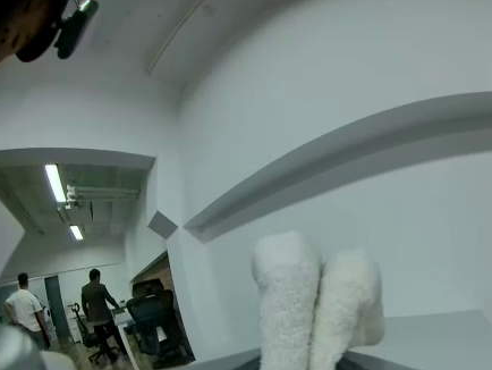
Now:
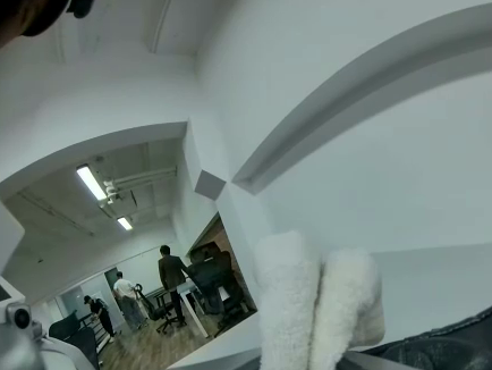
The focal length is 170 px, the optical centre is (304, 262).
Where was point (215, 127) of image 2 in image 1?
[180, 170]
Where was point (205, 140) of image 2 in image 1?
[167, 181]
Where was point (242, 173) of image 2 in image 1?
[195, 220]
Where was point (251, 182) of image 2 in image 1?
[202, 229]
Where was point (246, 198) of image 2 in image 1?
[195, 244]
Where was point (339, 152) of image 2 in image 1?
[277, 224]
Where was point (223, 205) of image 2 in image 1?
[172, 246]
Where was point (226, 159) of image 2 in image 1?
[182, 204]
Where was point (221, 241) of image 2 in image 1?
[166, 278]
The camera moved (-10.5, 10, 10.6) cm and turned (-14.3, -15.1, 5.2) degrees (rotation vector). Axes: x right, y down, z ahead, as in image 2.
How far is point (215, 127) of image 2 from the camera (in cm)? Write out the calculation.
In image 1: (180, 170)
Lens distortion: too large to triangulate
Depth by eye ~ 105.9 cm
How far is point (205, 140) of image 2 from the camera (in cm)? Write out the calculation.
In image 1: (167, 181)
Lens distortion: too large to triangulate
Depth by eye ~ 102.6 cm
